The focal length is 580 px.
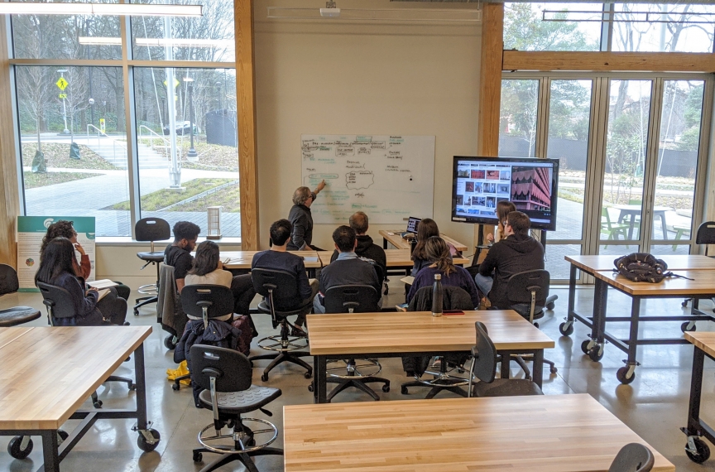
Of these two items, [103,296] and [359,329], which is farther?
[103,296]

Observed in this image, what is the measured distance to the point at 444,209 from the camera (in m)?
7.80

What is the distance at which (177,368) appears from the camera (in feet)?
16.2

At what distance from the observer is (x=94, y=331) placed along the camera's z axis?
11.5 ft

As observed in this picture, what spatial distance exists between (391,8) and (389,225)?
2.76 m

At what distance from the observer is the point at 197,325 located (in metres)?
3.99

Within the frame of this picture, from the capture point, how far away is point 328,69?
24.5 feet

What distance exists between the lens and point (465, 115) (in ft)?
25.0

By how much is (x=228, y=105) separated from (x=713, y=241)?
6.08 m

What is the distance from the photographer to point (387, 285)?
24.5 ft

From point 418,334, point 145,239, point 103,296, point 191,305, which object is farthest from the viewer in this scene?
point 145,239

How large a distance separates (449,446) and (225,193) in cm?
607

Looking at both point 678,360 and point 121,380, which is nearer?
point 121,380

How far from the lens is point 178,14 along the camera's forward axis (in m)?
5.62

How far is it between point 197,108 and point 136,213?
159 centimetres

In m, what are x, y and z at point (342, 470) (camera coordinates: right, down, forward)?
(-0.05, 0.84, 2.08)

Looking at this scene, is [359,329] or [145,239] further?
[145,239]

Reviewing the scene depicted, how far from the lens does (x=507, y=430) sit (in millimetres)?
2412

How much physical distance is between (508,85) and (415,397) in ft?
15.3

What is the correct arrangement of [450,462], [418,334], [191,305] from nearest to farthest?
[450,462] < [418,334] < [191,305]

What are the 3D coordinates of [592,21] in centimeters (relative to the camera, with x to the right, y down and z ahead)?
(293, -266, 725)

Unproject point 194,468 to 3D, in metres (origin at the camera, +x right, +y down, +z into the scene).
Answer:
(-0.96, 1.36, 3.41)

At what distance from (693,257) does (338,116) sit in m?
4.39
